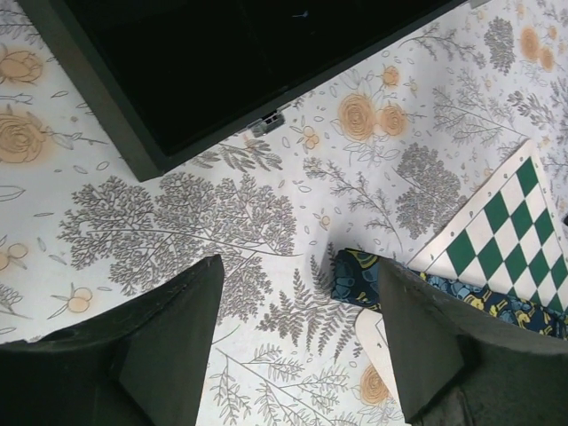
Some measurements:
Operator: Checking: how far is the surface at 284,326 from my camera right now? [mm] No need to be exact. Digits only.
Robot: 294
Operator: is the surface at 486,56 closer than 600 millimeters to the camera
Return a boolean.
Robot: true
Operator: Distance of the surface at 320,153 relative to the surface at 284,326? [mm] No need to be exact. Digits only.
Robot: 138
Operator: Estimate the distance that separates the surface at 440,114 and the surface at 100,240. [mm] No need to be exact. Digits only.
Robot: 320
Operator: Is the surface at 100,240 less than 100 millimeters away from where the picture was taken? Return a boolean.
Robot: false
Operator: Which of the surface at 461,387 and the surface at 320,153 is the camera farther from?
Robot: surface at 320,153
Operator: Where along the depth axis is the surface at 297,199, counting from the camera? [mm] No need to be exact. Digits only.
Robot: 297
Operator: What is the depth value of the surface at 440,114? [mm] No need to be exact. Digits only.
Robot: 371
